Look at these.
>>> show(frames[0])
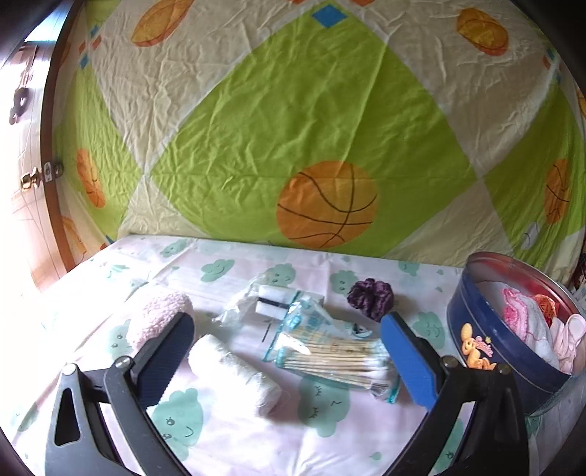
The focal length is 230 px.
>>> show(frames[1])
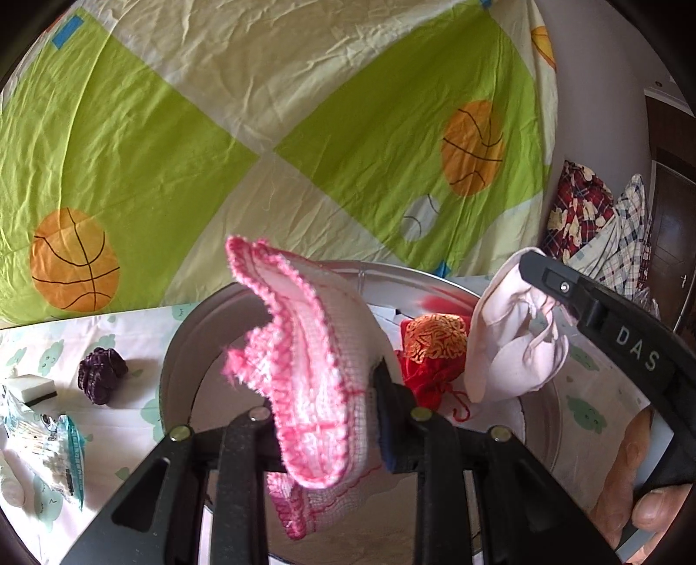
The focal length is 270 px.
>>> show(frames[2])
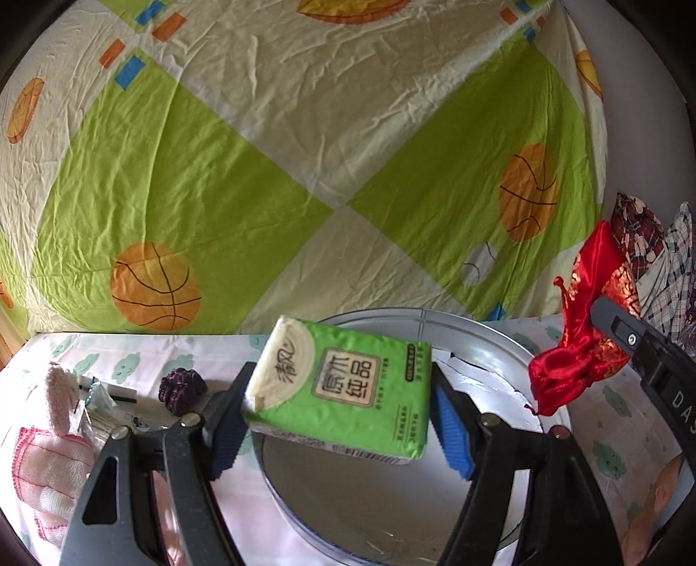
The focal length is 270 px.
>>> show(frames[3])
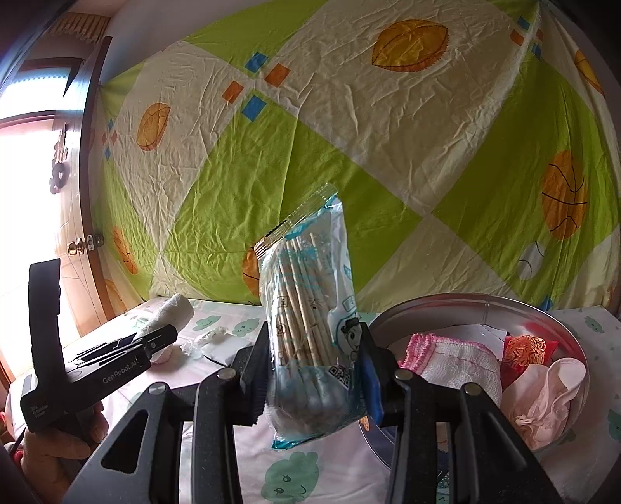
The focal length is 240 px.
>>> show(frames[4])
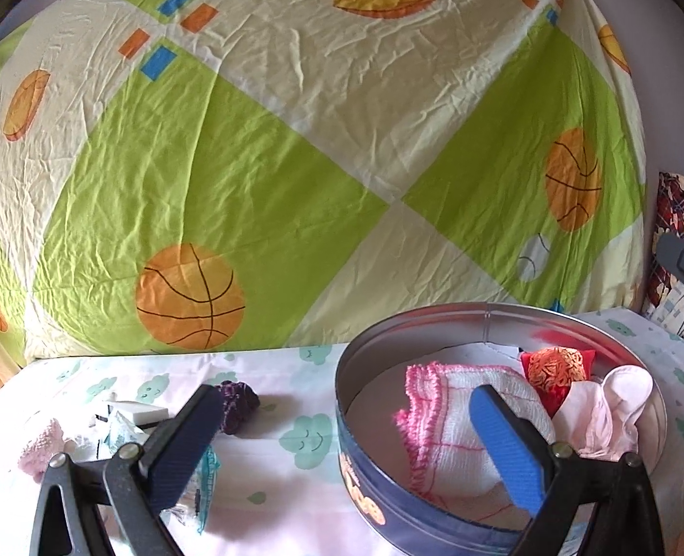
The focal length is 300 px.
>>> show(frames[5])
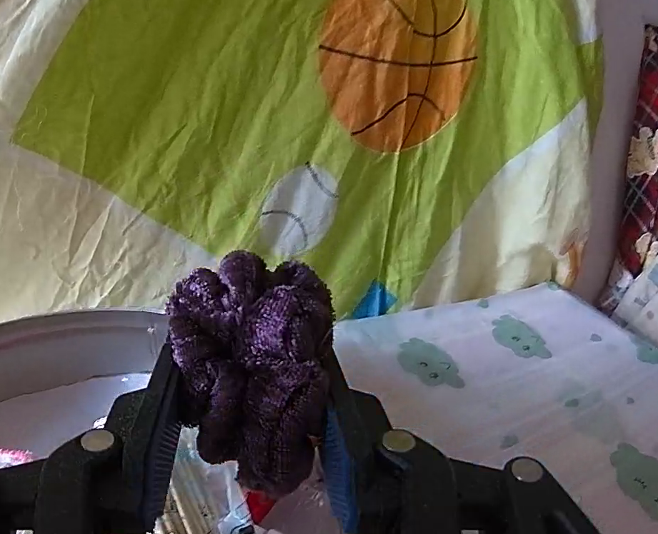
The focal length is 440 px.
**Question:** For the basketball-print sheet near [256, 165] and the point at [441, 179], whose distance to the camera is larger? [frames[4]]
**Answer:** The point at [441, 179].

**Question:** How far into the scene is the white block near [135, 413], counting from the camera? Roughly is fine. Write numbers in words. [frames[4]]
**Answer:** Eighteen centimetres.

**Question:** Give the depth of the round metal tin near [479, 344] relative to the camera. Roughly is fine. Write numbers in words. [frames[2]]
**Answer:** Twenty-eight centimetres.

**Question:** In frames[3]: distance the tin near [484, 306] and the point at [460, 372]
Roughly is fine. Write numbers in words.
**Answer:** Eighteen centimetres.

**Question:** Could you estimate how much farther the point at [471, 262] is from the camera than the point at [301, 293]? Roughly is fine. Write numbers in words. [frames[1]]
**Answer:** Thirty-three centimetres.

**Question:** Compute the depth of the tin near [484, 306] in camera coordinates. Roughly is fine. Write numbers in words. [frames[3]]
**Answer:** Twenty-nine centimetres.

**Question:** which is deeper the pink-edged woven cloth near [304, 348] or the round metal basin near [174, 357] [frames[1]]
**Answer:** The round metal basin.

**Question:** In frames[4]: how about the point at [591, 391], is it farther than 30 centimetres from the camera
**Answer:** No.

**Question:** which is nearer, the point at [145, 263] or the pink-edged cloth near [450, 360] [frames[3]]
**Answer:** The pink-edged cloth near [450, 360].

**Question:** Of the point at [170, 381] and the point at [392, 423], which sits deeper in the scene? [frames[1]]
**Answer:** The point at [170, 381].

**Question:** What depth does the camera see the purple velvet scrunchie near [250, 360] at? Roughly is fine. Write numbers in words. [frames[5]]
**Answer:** Ten centimetres.

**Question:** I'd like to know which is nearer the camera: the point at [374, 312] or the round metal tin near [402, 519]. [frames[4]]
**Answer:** The round metal tin near [402, 519].

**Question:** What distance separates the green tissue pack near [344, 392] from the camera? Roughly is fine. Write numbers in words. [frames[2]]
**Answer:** Nine centimetres.

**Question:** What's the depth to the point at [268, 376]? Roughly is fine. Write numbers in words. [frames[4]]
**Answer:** Thirty-two centimetres.

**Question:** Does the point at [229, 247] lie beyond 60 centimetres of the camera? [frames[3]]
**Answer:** No.

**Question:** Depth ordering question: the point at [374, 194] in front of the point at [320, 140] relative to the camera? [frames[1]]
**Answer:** No.

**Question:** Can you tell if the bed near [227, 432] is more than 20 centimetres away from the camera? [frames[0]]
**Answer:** No.

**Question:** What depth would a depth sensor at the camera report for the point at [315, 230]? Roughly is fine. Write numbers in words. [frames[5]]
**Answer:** Thirty-four centimetres.

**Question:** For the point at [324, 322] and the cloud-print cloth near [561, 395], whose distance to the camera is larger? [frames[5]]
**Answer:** The cloud-print cloth near [561, 395].

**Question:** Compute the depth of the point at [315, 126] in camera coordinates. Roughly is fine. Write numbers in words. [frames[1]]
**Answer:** Twenty-four centimetres.

